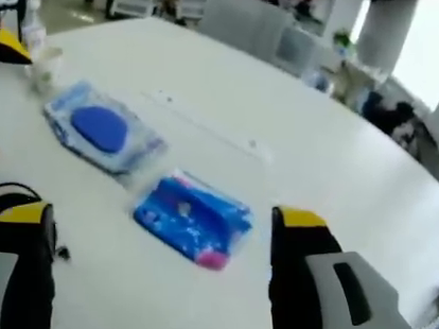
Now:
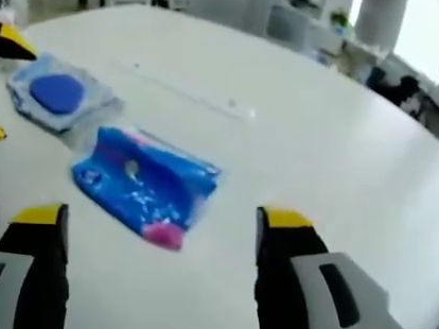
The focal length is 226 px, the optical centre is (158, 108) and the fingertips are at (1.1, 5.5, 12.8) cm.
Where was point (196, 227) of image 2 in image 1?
[236, 256]
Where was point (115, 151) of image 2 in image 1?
[170, 195]
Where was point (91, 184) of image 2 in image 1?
[152, 222]
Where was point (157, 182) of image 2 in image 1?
[205, 219]
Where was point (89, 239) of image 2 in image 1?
[155, 267]
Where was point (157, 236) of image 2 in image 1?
[206, 261]
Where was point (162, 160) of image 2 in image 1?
[209, 203]
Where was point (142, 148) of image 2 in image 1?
[195, 194]
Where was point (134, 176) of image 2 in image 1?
[186, 215]
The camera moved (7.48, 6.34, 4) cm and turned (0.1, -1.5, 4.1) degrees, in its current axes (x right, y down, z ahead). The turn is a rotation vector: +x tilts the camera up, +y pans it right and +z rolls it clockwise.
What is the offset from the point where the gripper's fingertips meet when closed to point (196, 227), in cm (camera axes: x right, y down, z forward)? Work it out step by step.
Match in image 1: (236, 256)
Lens distortion: too large to triangulate
Depth by eye ≈ 18.6 cm
Right of the camera ≈ 3.5 cm
Down from the camera ≈ 10.9 cm
Offset = (right, down, depth) - fingertips = (3.5, 10.9, 18.6) - (1.1, 5.5, 12.8) = (2.4, 5.4, 5.8) cm
Between the fingers? no
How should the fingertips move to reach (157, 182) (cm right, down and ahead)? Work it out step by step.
Match in image 1: (205, 219)
Lens distortion: too large to triangulate
Depth by eye ≈ 20.7 cm
Right of the camera ≈ -0.1 cm
Down from the camera ≈ 7.0 cm
Offset = (right, down, depth) - fingertips = (-0.1, 7.0, 20.7) - (1.1, 5.5, 12.8) = (-1.2, 1.5, 7.9) cm
Between the fingers? no
